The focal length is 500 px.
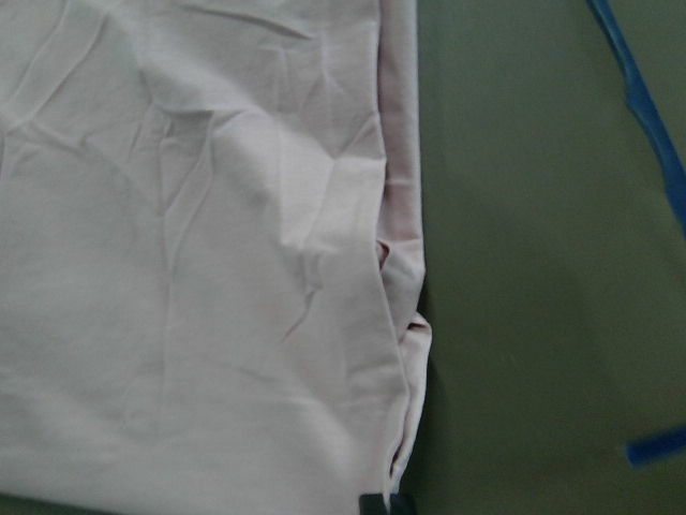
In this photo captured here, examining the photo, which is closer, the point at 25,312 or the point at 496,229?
the point at 496,229

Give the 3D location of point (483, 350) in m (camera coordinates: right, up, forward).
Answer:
(0.061, -0.041, 0.218)

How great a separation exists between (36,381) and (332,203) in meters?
0.181

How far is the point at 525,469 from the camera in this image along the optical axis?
0.216m

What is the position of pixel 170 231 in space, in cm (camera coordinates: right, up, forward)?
(-8.4, 1.2, 24.1)

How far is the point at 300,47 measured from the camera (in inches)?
8.87

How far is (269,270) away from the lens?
0.230m

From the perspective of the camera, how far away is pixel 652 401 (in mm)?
206

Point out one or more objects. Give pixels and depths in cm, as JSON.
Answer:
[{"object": "shirt", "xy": [193, 216], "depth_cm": 23.8}]

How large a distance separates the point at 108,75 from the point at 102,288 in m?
0.105

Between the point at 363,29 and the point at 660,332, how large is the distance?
18.0 cm

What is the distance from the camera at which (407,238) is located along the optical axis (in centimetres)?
21.9

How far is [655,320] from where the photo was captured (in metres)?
0.205

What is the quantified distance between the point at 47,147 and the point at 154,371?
0.126 metres

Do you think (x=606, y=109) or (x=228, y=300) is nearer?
(x=606, y=109)

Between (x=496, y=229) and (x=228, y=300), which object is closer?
(x=496, y=229)

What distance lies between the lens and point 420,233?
0.218 m

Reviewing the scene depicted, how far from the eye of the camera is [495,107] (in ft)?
0.696
